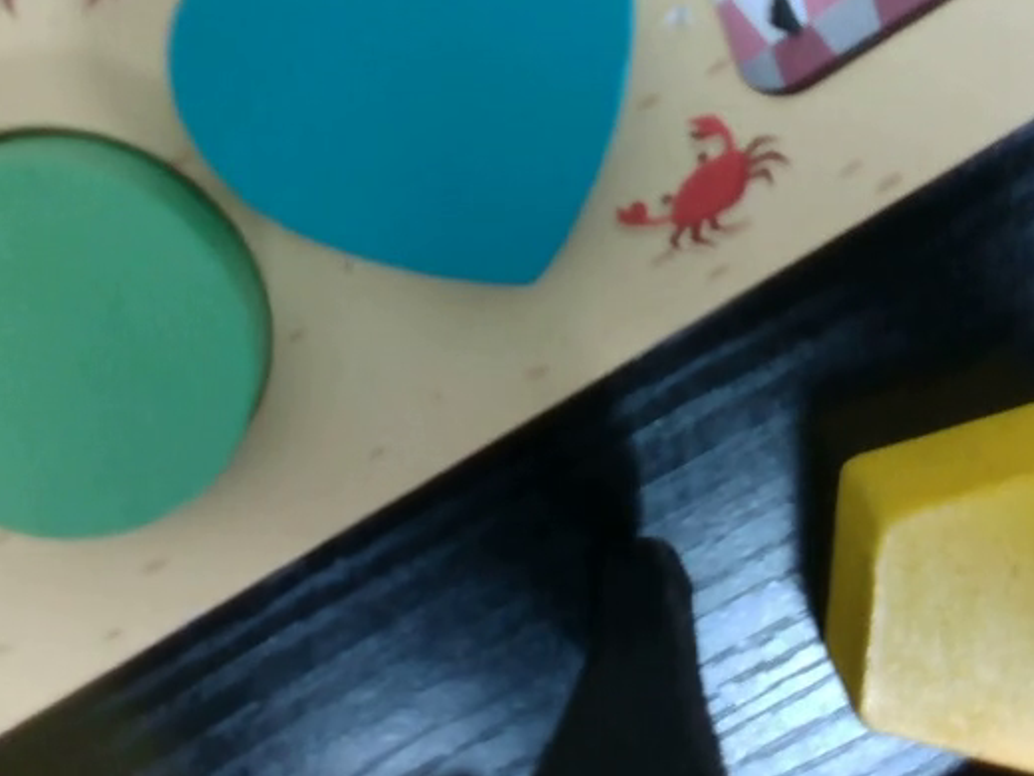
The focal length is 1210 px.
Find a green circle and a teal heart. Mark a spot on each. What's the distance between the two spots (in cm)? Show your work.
Green circle: at (58, 359), depth: about 9.8 cm
Teal heart: at (410, 46), depth: about 9.2 cm
Difference in the image plane: about 3.8 cm
Depth difference = 9.8 - 9.2 = 0.6 cm
Straight-line distance = sqrt(difference in the image plane^2 + depth difference^2) = sqrt(3.8^2 + 0.6^2) = 3.8 cm
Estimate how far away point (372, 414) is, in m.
0.109
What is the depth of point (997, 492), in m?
0.109
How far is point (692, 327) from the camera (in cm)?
11.4
